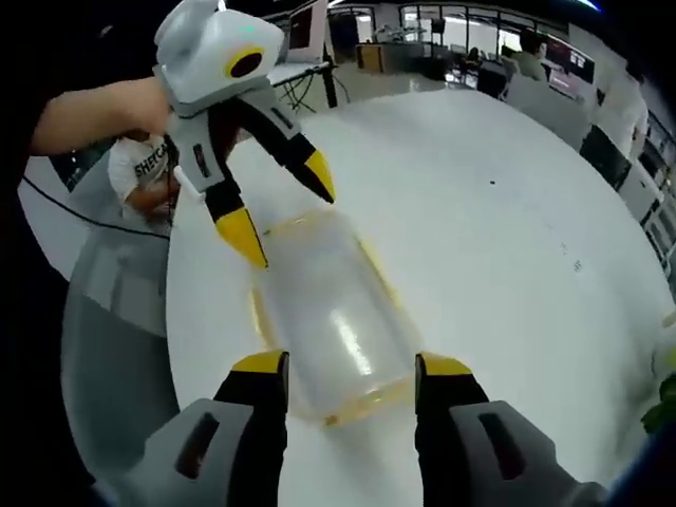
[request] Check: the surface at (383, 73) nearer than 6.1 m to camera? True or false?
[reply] True.
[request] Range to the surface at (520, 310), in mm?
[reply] 203 mm.
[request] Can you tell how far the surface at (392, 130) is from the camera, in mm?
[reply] 444 mm.
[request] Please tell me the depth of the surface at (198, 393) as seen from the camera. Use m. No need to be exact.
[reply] 0.20 m.
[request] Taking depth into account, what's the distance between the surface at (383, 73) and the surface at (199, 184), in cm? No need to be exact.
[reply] 516 cm.
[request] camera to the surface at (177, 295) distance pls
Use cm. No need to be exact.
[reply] 28 cm.
